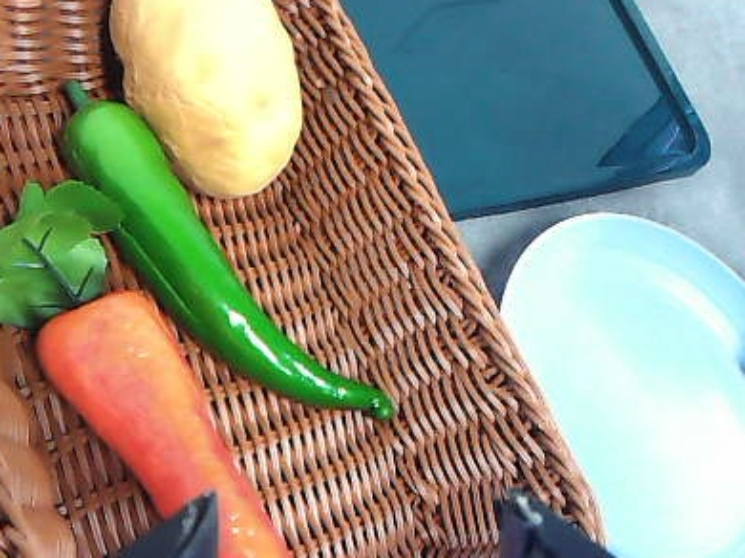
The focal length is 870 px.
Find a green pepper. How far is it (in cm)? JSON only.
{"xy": [111, 148], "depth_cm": 31.3}
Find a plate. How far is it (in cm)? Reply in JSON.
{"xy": [656, 354], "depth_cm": 44.9}
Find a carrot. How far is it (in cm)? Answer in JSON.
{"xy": [111, 358], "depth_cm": 27.0}
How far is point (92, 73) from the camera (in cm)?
35.2
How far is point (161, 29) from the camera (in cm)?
31.3
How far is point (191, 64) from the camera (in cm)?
31.1
